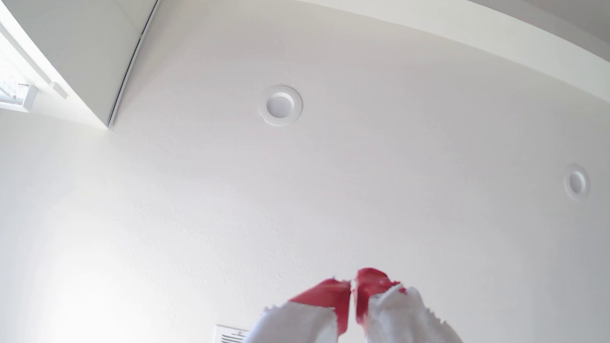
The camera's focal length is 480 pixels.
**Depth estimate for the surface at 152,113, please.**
About 85.8 cm.

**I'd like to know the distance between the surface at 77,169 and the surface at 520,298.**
About 88.5 cm apart.

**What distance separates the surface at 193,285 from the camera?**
That's 78.4 cm.

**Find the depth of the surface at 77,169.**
Maybe 83.2 cm.

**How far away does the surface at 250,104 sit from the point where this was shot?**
I'd say 86.5 cm.

